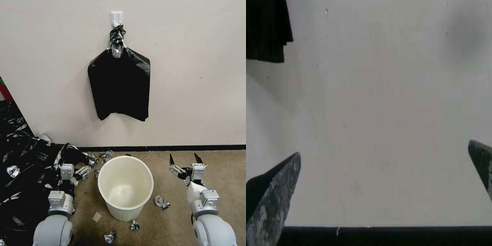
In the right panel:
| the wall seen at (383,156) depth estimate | 47.3cm. |
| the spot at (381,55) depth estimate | 40.8cm. |
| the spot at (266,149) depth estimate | 46.9cm. |
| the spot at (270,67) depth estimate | 41.8cm. |
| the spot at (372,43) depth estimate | 40.2cm. |
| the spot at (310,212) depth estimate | 51.8cm. |
